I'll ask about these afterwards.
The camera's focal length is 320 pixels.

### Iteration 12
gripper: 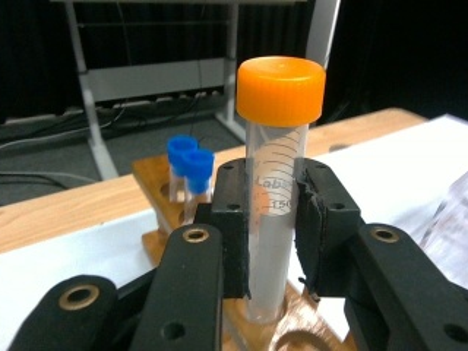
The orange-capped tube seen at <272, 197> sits 8.0 cm from the camera.
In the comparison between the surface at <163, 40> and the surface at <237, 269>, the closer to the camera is the surface at <237, 269>.
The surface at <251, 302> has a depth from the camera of 10.9 cm.

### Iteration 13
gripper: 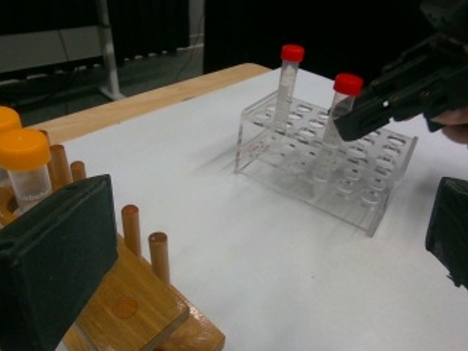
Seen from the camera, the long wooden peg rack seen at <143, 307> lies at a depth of 12.9 cm.
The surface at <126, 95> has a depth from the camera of 191.5 cm.
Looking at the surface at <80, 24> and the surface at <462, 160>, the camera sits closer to the surface at <462, 160>.

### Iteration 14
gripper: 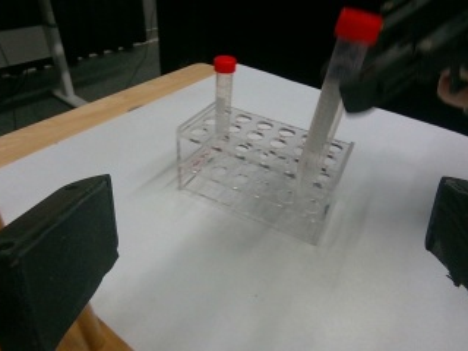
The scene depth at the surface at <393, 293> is 26.0 cm.
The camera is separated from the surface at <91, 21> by 216.4 cm.
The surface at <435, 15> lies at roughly 18.9 cm from the camera.

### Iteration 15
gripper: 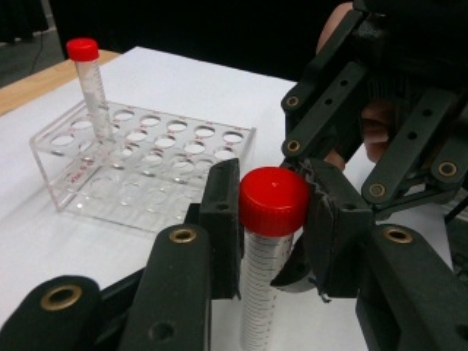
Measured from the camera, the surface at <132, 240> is 25.9 cm away.
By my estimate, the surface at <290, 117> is 14.0 cm from the camera.
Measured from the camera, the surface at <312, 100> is 14.0 cm away.
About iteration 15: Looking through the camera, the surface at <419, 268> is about 5.8 cm away.
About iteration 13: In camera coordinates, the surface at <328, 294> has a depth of 23.8 cm.
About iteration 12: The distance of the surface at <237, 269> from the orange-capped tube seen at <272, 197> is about 2.0 cm.
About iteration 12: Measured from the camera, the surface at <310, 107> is 6.7 cm away.
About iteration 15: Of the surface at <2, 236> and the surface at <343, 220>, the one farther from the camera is the surface at <2, 236>.
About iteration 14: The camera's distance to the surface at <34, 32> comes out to 150.7 cm.
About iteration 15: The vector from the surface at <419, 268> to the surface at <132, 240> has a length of 23.5 cm.
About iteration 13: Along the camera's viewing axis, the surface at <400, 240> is 28.8 cm out.
